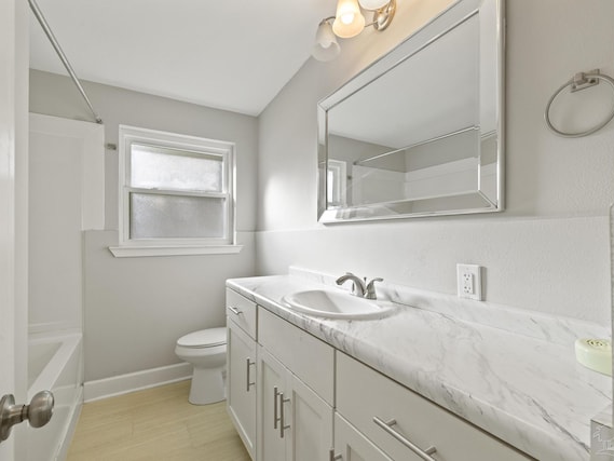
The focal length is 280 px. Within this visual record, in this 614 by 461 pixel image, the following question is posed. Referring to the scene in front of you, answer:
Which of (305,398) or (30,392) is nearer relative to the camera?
(305,398)

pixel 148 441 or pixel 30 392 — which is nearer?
pixel 30 392

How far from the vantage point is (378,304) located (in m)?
1.15

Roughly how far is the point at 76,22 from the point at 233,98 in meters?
1.05

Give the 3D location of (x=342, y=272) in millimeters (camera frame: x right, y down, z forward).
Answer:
(199, 234, 1557)

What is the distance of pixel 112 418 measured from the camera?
1.85m

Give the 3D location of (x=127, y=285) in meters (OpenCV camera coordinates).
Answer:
(-1.38, 0.43, 2.18)

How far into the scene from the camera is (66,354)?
168 cm

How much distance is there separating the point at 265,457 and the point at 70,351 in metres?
1.39

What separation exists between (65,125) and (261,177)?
1431 mm

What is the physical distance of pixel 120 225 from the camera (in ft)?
7.11

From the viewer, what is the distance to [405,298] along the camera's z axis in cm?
116

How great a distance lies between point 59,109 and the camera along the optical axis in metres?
1.92

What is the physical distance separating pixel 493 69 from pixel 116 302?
262 cm

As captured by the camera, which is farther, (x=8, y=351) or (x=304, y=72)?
(x=304, y=72)

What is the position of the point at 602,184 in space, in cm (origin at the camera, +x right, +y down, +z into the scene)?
(72, -11, 68)

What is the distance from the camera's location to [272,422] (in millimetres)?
1182

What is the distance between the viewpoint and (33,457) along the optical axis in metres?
1.11

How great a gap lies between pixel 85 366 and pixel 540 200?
279cm

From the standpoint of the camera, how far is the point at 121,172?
2.19 meters

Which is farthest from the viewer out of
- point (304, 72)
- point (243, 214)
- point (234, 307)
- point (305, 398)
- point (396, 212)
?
point (243, 214)

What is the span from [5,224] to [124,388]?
2.21m

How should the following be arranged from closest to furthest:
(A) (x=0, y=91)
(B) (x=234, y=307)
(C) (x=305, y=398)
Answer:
(A) (x=0, y=91)
(C) (x=305, y=398)
(B) (x=234, y=307)
